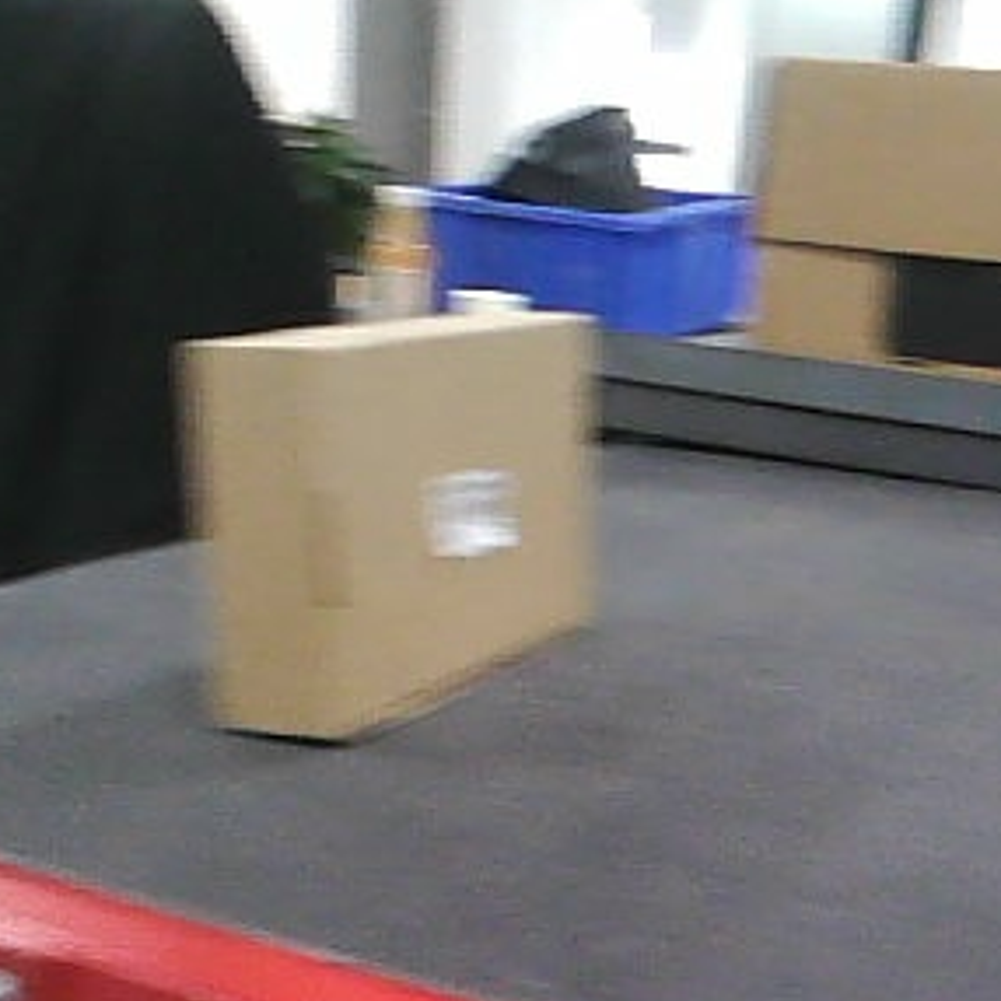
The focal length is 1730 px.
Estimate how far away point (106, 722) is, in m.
0.644
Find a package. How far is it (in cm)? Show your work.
Location: (390, 474)
Opposite edges: (384, 325), (418, 712)
Size in pixels = sqrt((418 - 384)**2 + (712 - 325)**2) = 388 px
True size ~ 15.3 cm
Distance from the camera = focal length * true size / size in pixels = 1730 * 15.3 / 388 = 68.2 cm
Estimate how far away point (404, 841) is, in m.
0.559
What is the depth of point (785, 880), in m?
0.563
